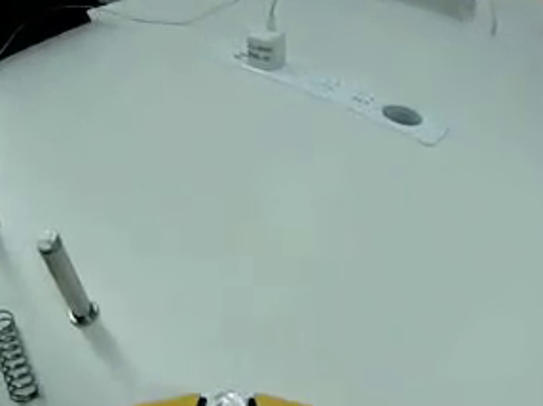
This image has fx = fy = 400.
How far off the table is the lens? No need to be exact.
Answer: 174 millimeters
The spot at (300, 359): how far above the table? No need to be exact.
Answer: 0 millimeters
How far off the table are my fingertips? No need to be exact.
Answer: 44 millimeters
